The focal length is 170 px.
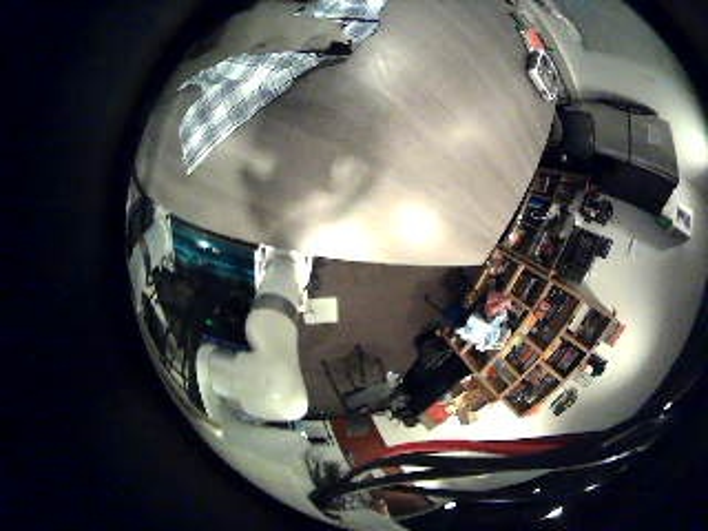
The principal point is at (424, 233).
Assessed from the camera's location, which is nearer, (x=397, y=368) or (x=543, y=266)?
(x=543, y=266)

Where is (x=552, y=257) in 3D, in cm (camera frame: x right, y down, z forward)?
(151.5, 28.5, 166.5)

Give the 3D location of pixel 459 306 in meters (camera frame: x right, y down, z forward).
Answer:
(0.446, 0.943, 2.027)

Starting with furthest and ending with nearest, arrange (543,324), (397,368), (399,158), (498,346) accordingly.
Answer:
(397,368) → (543,324) → (498,346) → (399,158)

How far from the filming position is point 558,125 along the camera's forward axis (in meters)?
1.051

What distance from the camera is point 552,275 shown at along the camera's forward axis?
4.765ft

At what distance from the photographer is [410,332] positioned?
1823mm

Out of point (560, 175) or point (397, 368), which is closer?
point (560, 175)

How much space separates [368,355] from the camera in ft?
5.308

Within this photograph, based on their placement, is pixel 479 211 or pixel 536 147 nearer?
pixel 479 211

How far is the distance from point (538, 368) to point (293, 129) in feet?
7.978

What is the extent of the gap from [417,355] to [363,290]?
162.9cm

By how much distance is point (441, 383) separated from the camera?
182.3 centimetres

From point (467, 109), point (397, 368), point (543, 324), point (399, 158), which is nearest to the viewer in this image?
point (399, 158)

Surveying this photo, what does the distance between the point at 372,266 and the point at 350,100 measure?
47.12 inches

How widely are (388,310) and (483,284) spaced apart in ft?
4.062

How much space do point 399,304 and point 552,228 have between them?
204.8 centimetres

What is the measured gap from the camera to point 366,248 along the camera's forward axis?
0.325 m

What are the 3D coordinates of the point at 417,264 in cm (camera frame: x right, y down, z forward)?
(-1.9, 7.6, 41.0)

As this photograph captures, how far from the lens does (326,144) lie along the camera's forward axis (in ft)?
0.722

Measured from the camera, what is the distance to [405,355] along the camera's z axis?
199.3 cm

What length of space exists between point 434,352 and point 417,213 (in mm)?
1949

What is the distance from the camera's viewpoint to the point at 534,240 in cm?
167.2
